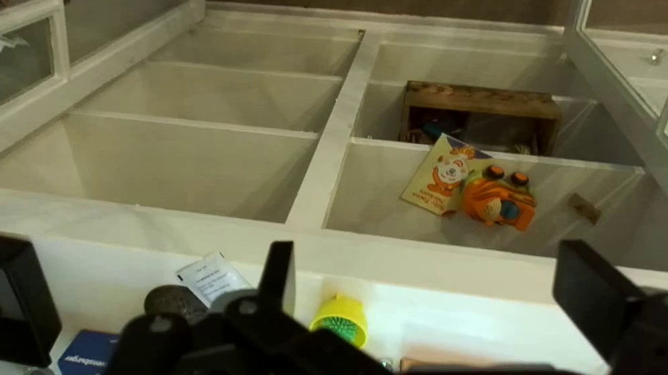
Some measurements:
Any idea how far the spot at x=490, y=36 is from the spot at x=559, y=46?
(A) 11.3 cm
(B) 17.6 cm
B
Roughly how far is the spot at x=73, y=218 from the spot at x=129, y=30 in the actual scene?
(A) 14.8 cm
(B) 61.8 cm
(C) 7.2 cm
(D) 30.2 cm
B
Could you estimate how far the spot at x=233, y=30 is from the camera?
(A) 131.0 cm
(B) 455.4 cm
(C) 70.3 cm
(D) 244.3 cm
A
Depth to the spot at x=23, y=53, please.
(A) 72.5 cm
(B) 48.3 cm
A
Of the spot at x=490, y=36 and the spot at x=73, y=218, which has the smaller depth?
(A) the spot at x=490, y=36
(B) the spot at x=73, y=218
B
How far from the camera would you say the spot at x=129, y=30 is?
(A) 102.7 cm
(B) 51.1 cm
A
